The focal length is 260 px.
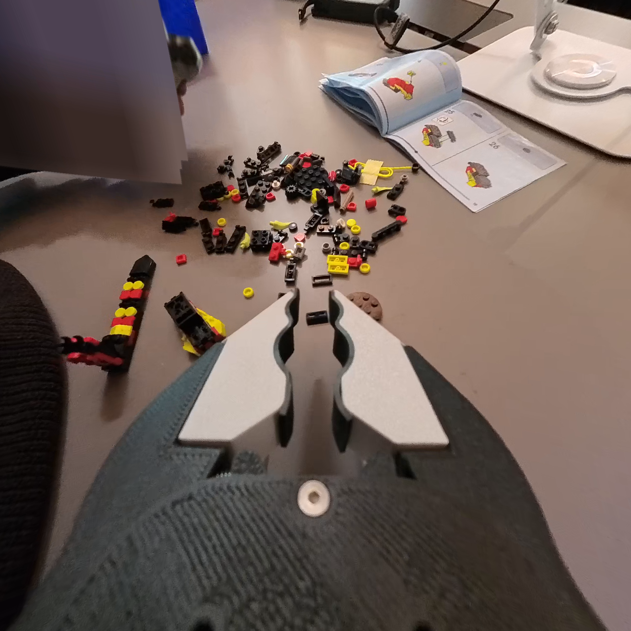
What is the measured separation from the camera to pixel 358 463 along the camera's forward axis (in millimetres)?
153

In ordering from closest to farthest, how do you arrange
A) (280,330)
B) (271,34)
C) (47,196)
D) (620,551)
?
(280,330), (620,551), (47,196), (271,34)

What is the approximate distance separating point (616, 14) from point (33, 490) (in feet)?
7.51

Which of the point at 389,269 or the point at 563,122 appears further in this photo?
the point at 563,122

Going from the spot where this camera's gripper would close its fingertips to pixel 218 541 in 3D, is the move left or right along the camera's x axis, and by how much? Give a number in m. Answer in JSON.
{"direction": "left", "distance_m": 0.016}

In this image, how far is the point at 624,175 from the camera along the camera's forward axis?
8.79 inches

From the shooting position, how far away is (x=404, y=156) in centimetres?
26.3

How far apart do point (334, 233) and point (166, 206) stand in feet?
0.57

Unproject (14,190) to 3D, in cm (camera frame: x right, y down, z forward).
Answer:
(-34.6, -14.4, 30.5)

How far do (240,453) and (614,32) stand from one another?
583 mm

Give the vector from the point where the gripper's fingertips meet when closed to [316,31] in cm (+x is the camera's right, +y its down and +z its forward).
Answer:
(0.2, -42.0, 25.2)

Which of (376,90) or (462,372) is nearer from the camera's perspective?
(462,372)

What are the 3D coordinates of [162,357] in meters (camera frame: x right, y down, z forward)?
(-0.113, 0.031, 0.196)

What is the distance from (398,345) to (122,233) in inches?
11.23

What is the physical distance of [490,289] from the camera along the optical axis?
0.630 feet

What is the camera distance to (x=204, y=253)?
23.6cm

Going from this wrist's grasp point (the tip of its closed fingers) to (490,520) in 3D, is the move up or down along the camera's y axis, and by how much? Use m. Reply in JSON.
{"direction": "down", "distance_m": 0.053}

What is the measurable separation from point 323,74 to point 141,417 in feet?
1.46

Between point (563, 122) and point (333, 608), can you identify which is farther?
point (563, 122)

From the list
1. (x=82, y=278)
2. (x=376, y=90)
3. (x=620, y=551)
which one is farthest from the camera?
(x=376, y=90)

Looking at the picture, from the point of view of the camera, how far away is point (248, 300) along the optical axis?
210 mm

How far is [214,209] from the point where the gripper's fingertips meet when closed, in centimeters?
16.7

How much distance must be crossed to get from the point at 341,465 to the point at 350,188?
0.23m

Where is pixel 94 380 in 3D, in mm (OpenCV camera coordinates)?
(-162, 47, 193)

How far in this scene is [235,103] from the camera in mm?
338

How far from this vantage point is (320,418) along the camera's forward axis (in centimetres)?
16.6

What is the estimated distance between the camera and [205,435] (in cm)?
6.5
